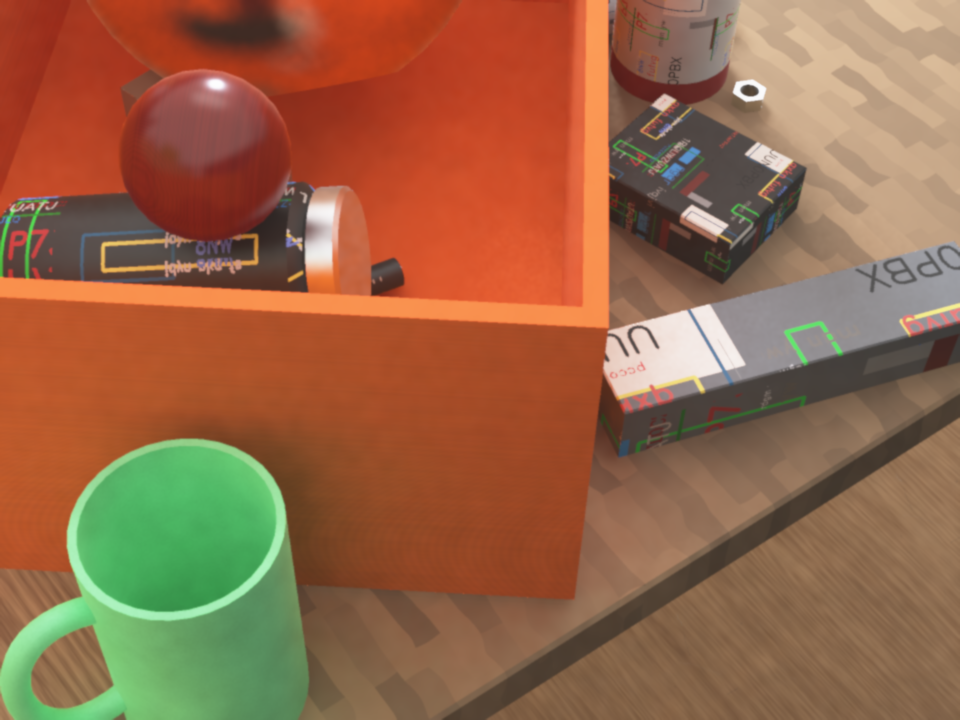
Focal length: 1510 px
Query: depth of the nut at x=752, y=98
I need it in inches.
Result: I'd estimate 31.9 inches.
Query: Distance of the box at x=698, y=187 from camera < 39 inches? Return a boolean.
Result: True
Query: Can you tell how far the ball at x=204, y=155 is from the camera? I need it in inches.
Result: Close to 22.0 inches.
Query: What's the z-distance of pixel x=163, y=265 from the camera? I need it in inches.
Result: The camera is 24.3 inches from pixel x=163, y=265.
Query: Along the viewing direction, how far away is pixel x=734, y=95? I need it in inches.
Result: About 32.0 inches from the camera.
